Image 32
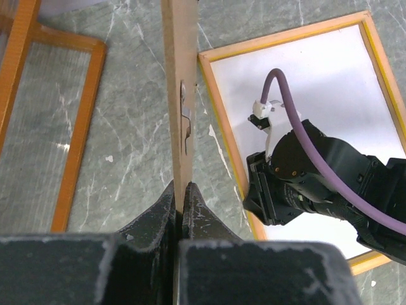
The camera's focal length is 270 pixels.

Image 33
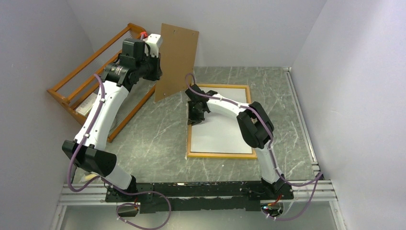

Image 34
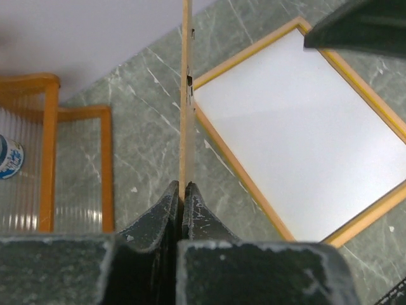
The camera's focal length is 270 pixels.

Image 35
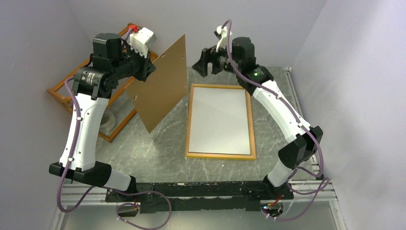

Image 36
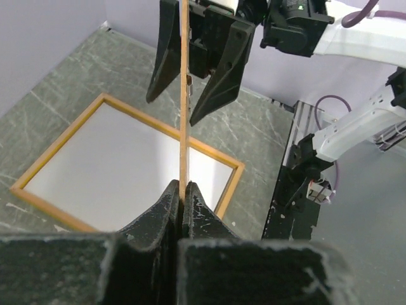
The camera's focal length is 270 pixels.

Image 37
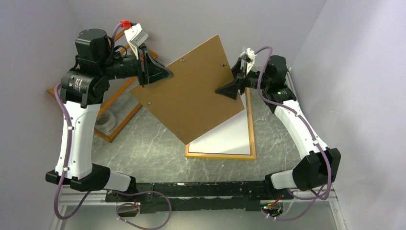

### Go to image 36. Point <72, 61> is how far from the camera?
I'd say 80.3 cm.

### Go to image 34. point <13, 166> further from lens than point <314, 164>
No

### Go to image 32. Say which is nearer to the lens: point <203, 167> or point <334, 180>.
Point <334, 180>, by the look of it.

